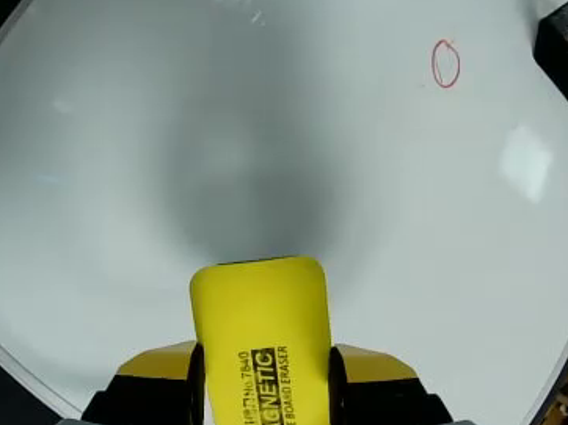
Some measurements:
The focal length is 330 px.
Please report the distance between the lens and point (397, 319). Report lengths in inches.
Approximately 7.5 in
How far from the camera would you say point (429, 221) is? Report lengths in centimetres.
Approximately 19.5 cm
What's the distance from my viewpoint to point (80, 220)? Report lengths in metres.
Approximately 0.171 m
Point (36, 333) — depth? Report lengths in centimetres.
Approximately 16.5 cm
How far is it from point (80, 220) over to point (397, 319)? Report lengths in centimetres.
Approximately 20.3 cm
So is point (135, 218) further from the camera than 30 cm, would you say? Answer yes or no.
No
